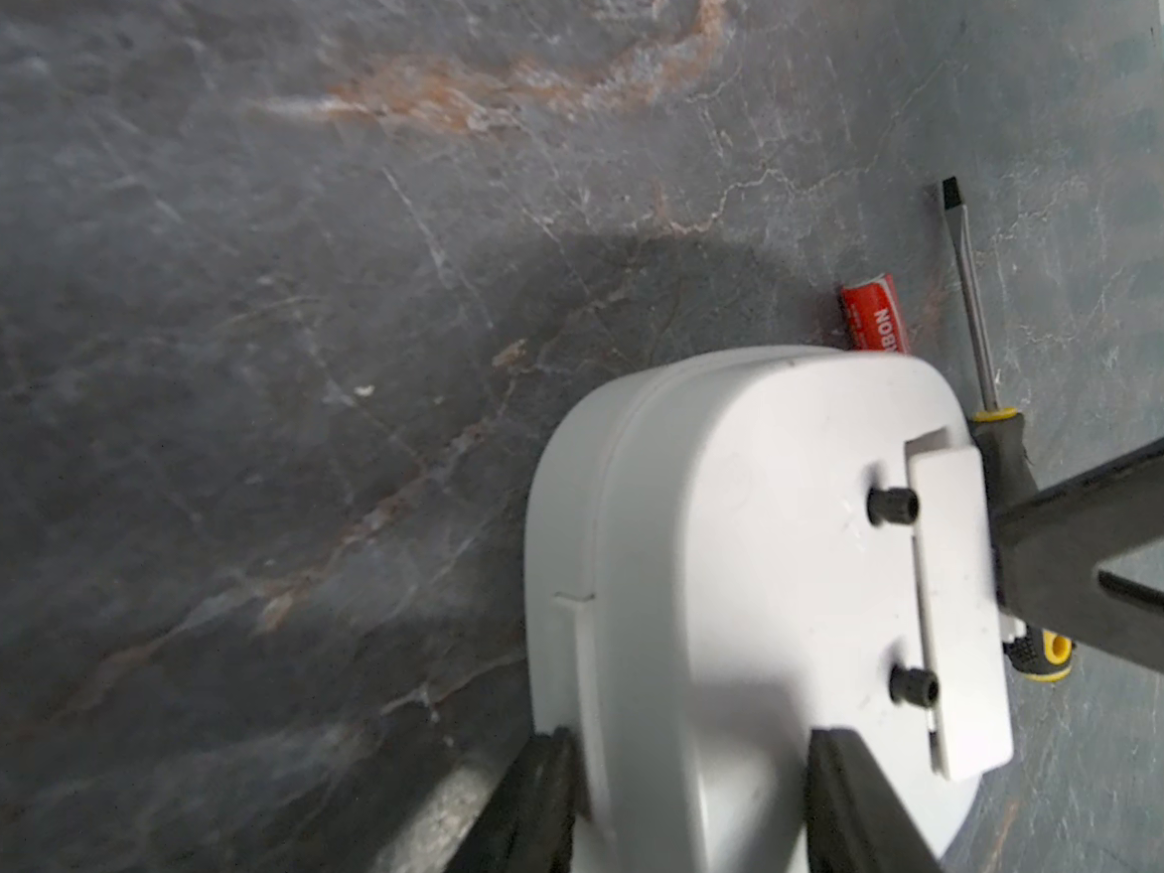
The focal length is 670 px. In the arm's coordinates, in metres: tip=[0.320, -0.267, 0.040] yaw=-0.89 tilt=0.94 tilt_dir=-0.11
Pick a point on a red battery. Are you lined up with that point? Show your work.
Red battery: at (872, 310)
Where the gripper would land, going straight down: (679, 775)
Gap right in the image ≈ 0.084 m
Gap up in the image ≈ 0.081 m
Image right, in the arm's axes = (cos(yaw), sin(yaw)) = (cos(-0.89), sin(-0.89)) = (0.629, -0.777)
Image up, in the arm's axes = (-sin(yaw), cos(yaw)) = (0.777, 0.629)
Move = gap right × image right + gap up × image up = 0.084 × (0.629, -0.777) + 0.081 × (0.777, 0.629) = (0.116, -0.014) m
Target = tip + move = (0.320, -0.267) + (0.116, -0.014) = (0.436, -0.281) m
Distance to move = √(0.116² + (-0.014)²) = 0.117 m
Lined up (within 0.02 m)? 0.117 ≥ 0.02, so no
